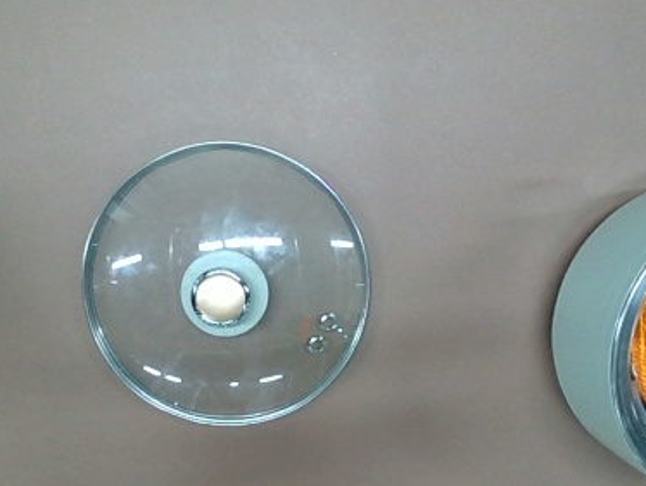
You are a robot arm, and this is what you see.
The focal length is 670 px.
(1) What distance separates point (500, 130) from point (418, 305)? Measure in m. Roughly is fine. Digits only.
Solution: 0.16
(2) Tell me the distance between point (35, 400) and point (144, 405). Measure in m. Roughly is fine. Digits only.
Solution: 0.09
(3) How far into the scene is point (427, 135), counting from the camera? Measure in m. Roughly is fine. Digits only.
Solution: 0.56
(4) Depth of point (418, 305) from the viewer? Measure in m. Roughly is fine. Digits only.
Solution: 0.57
(5) What's the camera depth reading for point (35, 400)? Measure in m. Roughly is fine. Digits only.
Solution: 0.57
(6) Looking at this photo, what's the depth of point (114, 130)? Measure in m. Roughly is fine. Digits only.
Solution: 0.55
(7) Distance, point (427, 135) to point (114, 130)? Measure in m. Roughly is fine. Digits only.
Solution: 0.25
(8) what is distance of point (144, 405) to the camera
Measure in m. Roughly is fine. Digits only.
Solution: 0.57
